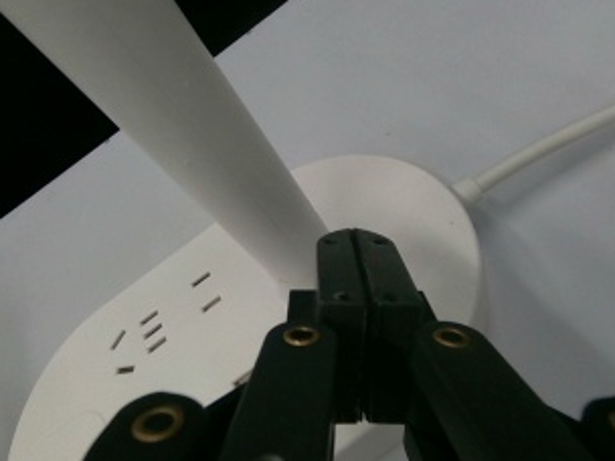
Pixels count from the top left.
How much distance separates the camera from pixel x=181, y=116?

About 8.0 centimeters.

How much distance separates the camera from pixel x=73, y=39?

About 6.6 centimeters.

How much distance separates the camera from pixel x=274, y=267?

About 10.8 centimeters.

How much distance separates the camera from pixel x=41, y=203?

About 30.8 centimeters.

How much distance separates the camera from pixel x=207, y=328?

About 15.2 centimeters.

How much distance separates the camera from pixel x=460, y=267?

About 12.9 centimeters.

